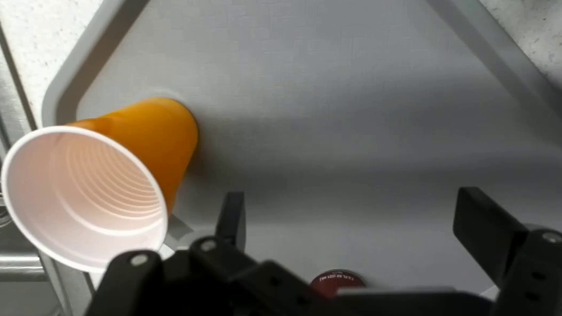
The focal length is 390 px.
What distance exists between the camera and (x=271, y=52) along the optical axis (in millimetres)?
287

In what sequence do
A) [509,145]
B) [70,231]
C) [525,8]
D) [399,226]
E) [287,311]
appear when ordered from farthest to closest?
[399,226], [509,145], [525,8], [70,231], [287,311]

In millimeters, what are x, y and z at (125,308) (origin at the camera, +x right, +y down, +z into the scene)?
(-35, 34, 87)

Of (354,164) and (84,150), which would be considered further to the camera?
(354,164)

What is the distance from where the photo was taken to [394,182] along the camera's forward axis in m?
0.32

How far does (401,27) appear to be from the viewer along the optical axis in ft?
0.90

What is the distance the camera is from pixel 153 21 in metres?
0.28

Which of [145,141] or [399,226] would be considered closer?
[145,141]

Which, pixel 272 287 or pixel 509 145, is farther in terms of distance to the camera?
pixel 509 145

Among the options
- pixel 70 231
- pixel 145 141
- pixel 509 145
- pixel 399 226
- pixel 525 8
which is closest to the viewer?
pixel 145 141

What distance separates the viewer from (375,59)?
0.28 meters

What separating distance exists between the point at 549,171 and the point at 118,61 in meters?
0.34

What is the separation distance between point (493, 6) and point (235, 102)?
191mm

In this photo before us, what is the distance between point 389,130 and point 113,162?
0.21 m

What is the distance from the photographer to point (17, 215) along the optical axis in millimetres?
217

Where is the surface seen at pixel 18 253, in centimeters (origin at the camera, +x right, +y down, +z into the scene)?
(-36.7, 13.3, 54.2)

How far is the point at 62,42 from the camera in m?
0.30

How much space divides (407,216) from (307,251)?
94mm

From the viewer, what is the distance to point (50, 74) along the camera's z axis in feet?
1.02

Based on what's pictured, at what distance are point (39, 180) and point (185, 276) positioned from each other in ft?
0.55

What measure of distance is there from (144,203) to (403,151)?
7.87 inches

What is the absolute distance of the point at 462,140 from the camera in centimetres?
30.2

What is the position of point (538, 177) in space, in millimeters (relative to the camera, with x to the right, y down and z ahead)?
(202, 15, 309)
